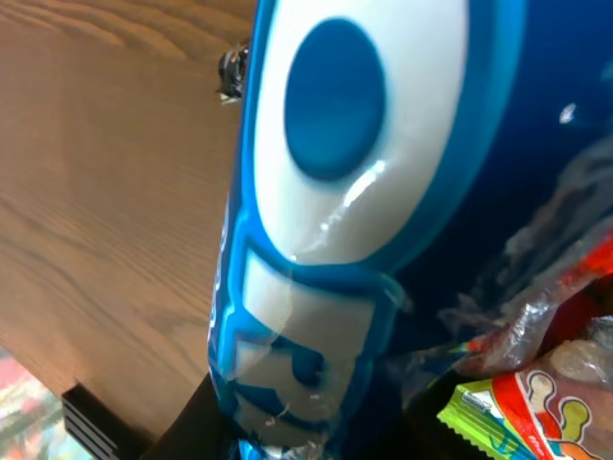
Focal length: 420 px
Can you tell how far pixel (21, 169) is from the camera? 40.4 centimeters
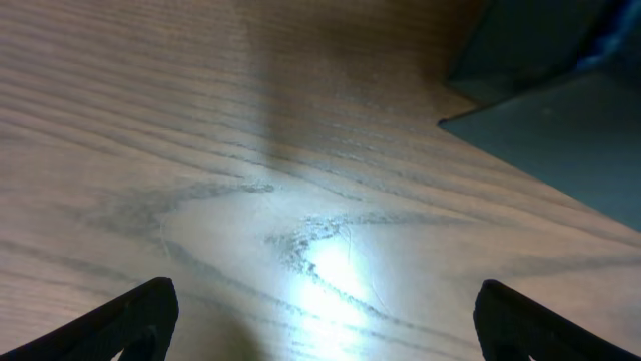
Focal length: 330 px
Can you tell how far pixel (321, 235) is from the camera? 18.1 centimeters
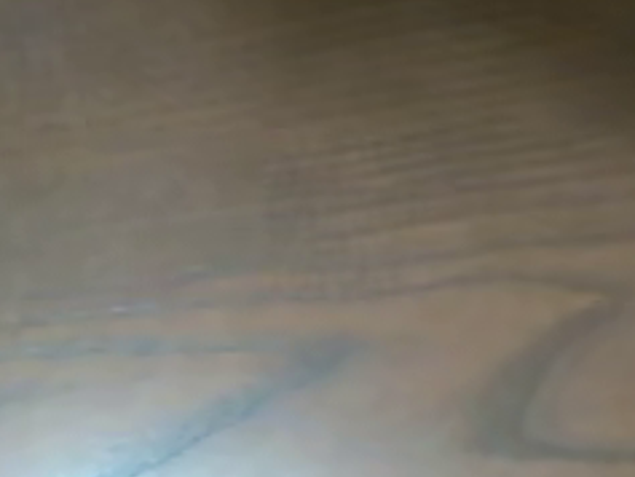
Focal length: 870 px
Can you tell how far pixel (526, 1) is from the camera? 27.9 centimeters
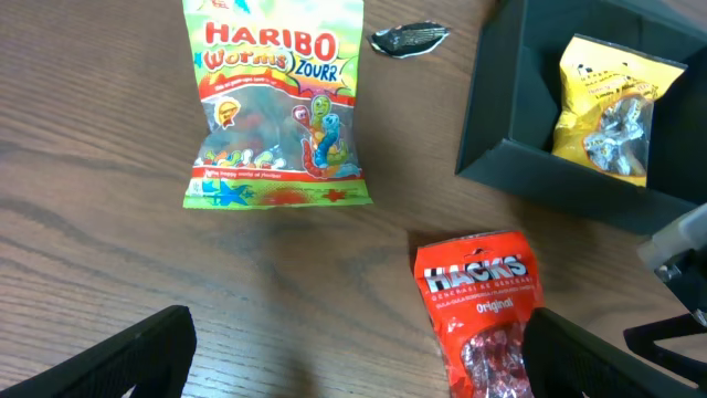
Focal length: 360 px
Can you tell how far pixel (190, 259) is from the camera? 27.2 centimeters
